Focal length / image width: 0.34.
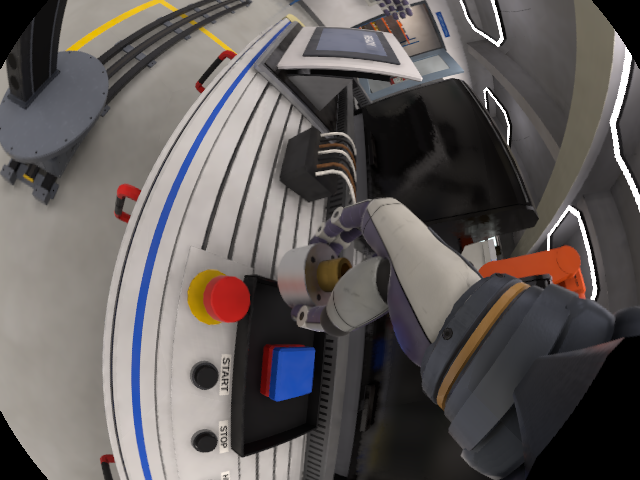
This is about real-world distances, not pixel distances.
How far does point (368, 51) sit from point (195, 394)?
1.770 ft

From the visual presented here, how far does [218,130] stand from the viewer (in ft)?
0.68

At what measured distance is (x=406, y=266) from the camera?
8.3cm

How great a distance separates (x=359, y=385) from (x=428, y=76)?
4.36 meters

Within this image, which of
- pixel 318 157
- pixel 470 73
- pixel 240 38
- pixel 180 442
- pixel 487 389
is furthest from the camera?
pixel 470 73

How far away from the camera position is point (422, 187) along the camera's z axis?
0.34 m

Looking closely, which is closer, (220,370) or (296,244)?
(220,370)

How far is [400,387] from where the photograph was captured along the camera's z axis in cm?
24.5

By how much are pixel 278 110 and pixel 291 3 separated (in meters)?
3.96

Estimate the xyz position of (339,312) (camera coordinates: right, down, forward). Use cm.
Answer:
(1.0, 3.8, 10.9)

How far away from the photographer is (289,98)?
0.32m

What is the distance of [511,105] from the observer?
2.67 metres

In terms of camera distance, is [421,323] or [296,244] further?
[296,244]

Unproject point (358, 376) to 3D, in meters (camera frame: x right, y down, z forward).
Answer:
(0.061, 0.216, 0.296)

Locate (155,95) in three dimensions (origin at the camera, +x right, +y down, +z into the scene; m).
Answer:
(-0.826, -0.725, 0.702)

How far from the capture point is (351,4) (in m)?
2.27

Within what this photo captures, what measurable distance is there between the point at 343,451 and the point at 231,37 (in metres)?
2.29

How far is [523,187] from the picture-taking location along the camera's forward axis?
233 millimetres

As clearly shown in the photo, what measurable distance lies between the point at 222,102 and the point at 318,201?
0.21 m

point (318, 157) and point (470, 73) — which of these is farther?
point (470, 73)

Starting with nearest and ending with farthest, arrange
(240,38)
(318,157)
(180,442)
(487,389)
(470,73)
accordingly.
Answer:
(487,389)
(180,442)
(318,157)
(240,38)
(470,73)

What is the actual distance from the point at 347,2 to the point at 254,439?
16.445 ft

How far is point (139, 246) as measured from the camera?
132 mm
